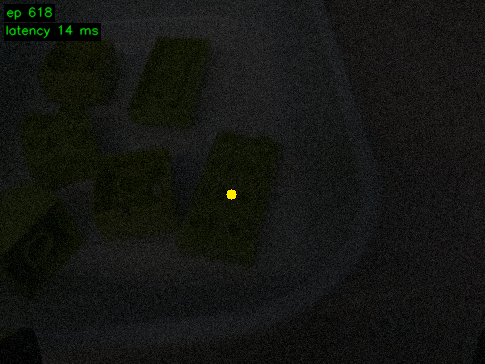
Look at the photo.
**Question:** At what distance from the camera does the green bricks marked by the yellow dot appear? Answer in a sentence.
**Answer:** From the look of it, the green bricks marked by the yellow dot is 193 millimetres from the camera.

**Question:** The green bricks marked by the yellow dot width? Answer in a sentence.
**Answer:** The green bricks marked by the yellow dot has a width of 31 millimetres.

